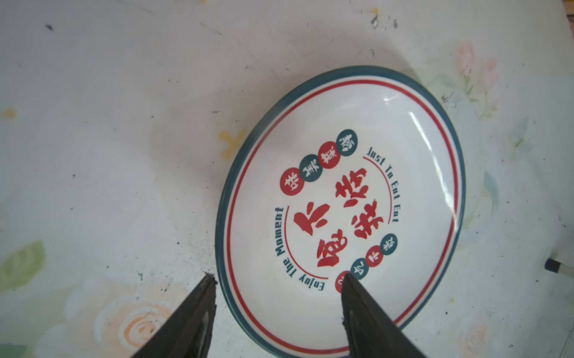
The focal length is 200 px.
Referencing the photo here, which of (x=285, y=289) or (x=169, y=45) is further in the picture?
(x=285, y=289)

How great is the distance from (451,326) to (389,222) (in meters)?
0.184

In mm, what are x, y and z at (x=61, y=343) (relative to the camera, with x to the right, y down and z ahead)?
(-134, 98, 124)

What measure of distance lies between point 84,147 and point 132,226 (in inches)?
1.96

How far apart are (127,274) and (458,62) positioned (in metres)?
0.311

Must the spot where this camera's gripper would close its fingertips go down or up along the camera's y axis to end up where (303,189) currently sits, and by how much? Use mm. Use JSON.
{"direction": "up", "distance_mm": 39}

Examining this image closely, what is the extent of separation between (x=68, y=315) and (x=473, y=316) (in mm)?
400

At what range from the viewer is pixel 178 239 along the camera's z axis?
0.444ft

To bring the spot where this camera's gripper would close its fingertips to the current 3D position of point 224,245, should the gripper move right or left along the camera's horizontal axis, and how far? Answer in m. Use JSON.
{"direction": "left", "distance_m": 0.031}

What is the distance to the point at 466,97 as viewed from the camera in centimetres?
19.5

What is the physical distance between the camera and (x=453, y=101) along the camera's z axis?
19.1cm

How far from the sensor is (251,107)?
137 mm

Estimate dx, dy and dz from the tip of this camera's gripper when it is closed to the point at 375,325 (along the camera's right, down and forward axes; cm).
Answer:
(3.2, -0.4, -2.8)

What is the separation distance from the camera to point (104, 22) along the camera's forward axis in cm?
10.8

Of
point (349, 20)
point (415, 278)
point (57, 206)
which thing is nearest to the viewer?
point (57, 206)

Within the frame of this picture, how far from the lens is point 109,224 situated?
12.2 centimetres

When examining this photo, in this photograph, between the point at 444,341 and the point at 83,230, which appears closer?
the point at 83,230

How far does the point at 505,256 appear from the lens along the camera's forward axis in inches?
9.96

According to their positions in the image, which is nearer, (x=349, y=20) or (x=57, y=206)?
(x=57, y=206)

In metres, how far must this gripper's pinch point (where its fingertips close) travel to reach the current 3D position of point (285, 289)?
0.065

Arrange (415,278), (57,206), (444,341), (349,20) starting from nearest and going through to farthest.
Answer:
(57,206), (349,20), (415,278), (444,341)

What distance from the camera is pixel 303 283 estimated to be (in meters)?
0.156

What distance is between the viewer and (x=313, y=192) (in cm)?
14.7

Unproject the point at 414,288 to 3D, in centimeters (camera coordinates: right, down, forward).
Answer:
(11.7, 9.4, 17.5)

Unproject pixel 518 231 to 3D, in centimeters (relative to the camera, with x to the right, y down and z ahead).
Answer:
(30.1, 7.0, 25.4)

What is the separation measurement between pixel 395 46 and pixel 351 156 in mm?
94
